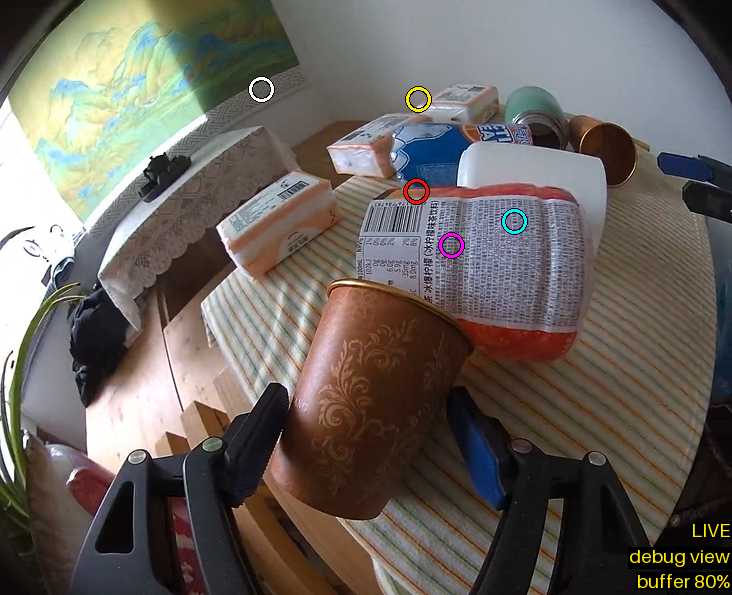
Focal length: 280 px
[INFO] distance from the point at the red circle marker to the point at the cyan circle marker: 0.05 metres.
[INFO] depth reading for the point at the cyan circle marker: 0.09 metres.
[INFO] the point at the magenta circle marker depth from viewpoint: 0.10 metres.
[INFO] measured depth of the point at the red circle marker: 0.12 metres.
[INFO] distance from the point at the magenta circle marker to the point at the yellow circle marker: 1.33 metres.
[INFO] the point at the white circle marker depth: 1.09 metres.
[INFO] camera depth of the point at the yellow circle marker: 1.00 metres.
